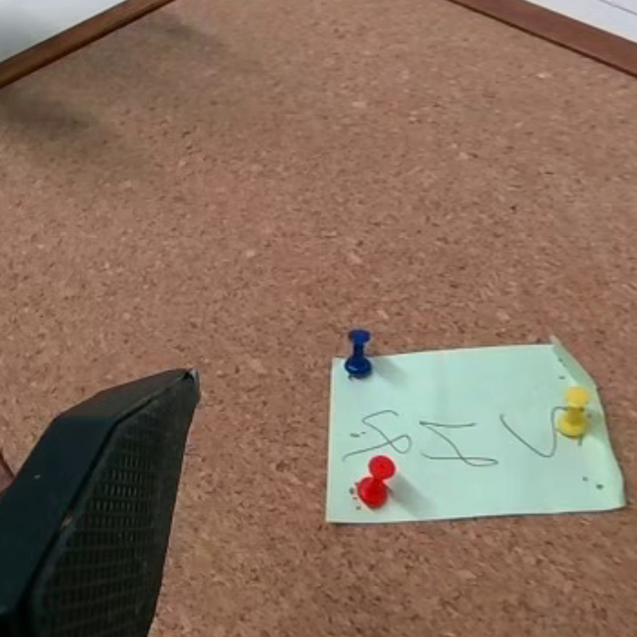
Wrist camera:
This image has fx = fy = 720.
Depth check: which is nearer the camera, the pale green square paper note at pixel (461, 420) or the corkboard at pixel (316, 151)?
the pale green square paper note
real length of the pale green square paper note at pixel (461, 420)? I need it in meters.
0.072 m
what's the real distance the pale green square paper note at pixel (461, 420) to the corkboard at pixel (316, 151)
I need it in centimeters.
12.6 cm
